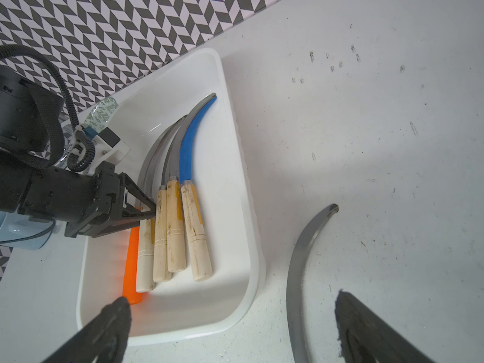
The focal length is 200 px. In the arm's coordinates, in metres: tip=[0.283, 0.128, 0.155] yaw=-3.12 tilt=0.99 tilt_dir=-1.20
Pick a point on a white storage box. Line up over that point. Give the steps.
White storage box: at (254, 251)
Spot straight below the gripper: (281, 297)
Error right in the image ≈ -0.003 m
Error up in the image ≈ 0.033 m
Image right, in the arm's axes = (cos(yaw), sin(yaw)) = (cos(-3.12), sin(-3.12)) = (-1.000, -0.022)
Image up, in the arm's axes = (-sin(yaw), cos(yaw)) = (0.022, -1.000)
Move = error right × image right + error up × image up = -0.003 × (-1.000, -0.022) + 0.033 × (0.022, -1.000) = (0.004, -0.033) m
New position = tip + move = (0.283, 0.128) + (0.004, -0.033) = (0.287, 0.095) m
Distance to move = √(0.004² + (-0.033)²) = 0.033 m
Lined up before the move (within 0.02 m)? 0.033 ≥ 0.02, so no
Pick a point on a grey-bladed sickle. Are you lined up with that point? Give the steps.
Grey-bladed sickle: at (296, 266)
Spot straight below the gripper: (281, 297)
Error right in the image ≈ 0.020 m
Error up in the image ≈ 0.028 m
Image right, in the arm's axes = (cos(yaw), sin(yaw)) = (cos(-3.12), sin(-3.12)) = (-1.000, -0.022)
Image up, in the arm's axes = (-sin(yaw), cos(yaw)) = (0.022, -1.000)
Move = error right × image right + error up × image up = 0.020 × (-1.000, -0.022) + 0.028 × (0.022, -1.000) = (-0.019, -0.028) m
New position = tip + move = (0.283, 0.128) + (-0.019, -0.028) = (0.264, 0.100) m
Distance to move = √((-0.019)² + (-0.028)²) = 0.034 m
Lined up (within 0.02 m)? 0.034 ≥ 0.02, so no
